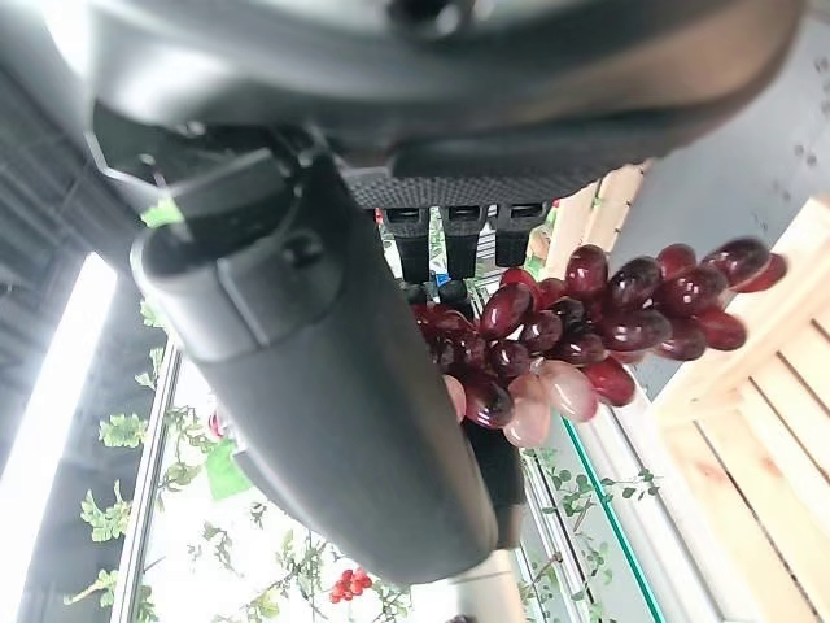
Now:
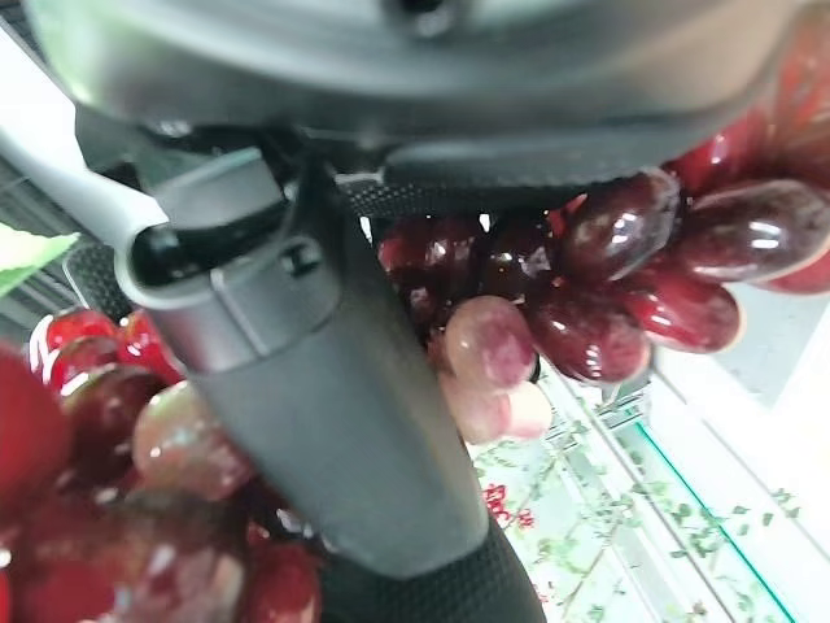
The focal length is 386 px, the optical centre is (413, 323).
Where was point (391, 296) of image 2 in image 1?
on the gripper
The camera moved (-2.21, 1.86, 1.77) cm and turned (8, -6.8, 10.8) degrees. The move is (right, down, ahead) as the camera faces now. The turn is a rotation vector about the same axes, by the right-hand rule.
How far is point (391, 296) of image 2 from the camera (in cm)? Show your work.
Same point in image 1: it moves with the camera, so can't triangulate
Depth by eye: about 6.8 cm
